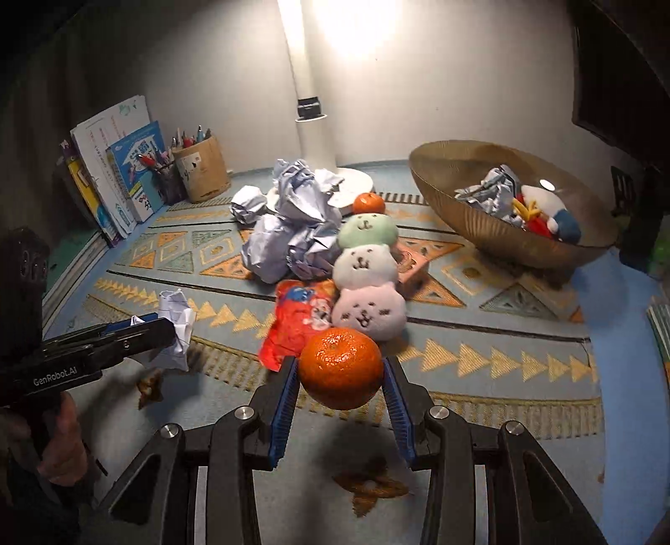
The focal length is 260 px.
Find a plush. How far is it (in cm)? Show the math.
Pixel: (375, 311)
Endpoints: (332, 319), (405, 308)
Apparent size = √((405 - 332)² + (319 - 308)²) = 74 px
Actual size ≈ 5.3 cm
Depth = focal length · actual size / apparent size = 260 · 5.3 / 74 = 18.6 cm
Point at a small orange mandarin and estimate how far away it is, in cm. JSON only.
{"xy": [340, 367], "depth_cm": 10.2}
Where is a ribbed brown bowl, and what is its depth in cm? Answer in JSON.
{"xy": [443, 167], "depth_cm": 30.8}
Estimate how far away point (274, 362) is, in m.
0.172
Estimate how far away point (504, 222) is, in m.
0.154
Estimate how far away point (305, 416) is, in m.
0.157
